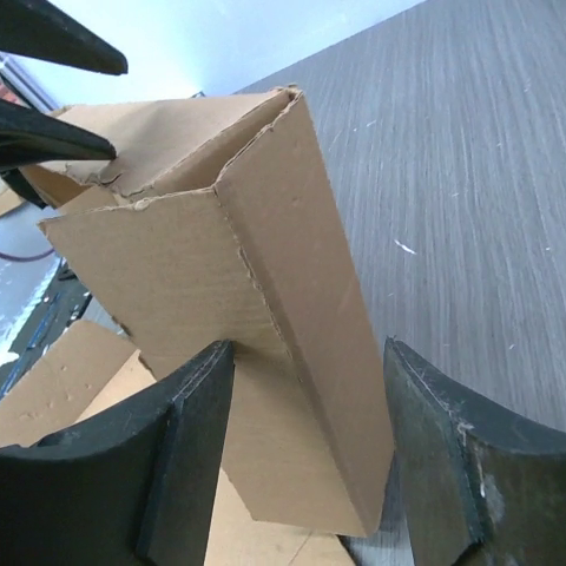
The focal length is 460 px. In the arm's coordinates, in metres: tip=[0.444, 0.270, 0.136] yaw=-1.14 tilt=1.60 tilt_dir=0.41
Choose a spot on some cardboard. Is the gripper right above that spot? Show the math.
Cardboard: at (211, 238)
Going straight down, the gripper lands at: (304, 343)
Error right in the image ≈ -0.003 m
Error up in the image ≈ 0.000 m
Image right, in the arm's axes = (cos(yaw), sin(yaw)) = (cos(-1.14), sin(-1.14)) = (0.418, -0.909)
Image up, in the arm's axes = (-sin(yaw), cos(yaw)) = (0.909, 0.418)
Move = error right × image right + error up × image up = -0.003 × (0.418, -0.909) + 0.000 × (0.909, 0.418) = (-0.001, 0.003) m
Target = tip + move = (0.444, 0.270) + (-0.001, 0.003) = (0.443, 0.273) m
Length of the move = √((-0.001)² + 0.003²) = 0.003 m
Lined up (within 0.02 m)? 0.003 < 0.02, so yes
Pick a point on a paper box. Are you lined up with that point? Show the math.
Paper box: at (90, 370)
Going straight down, the gripper lands at: (304, 343)
Error right in the image ≈ -0.264 m
Error up in the image ≈ 0.129 m, ignoring height (the point only appears below the landing spot because of the viewpoint)
Image right, in the arm's axes = (cos(yaw), sin(yaw)) = (cos(-1.14), sin(-1.14)) = (0.418, -0.909)
Image up, in the arm's axes = (-sin(yaw), cos(yaw)) = (0.909, 0.418)
Move = error right × image right + error up × image up = -0.264 × (0.418, -0.909) + 0.129 × (0.909, 0.418) = (0.007, 0.294) m
Target = tip + move = (0.444, 0.270) + (0.007, 0.294) = (0.451, 0.564) m
Length of the move = √(0.007² + 0.294²) = 0.294 m
Lined up (within 0.02 m)? 0.294 ≥ 0.02, so no
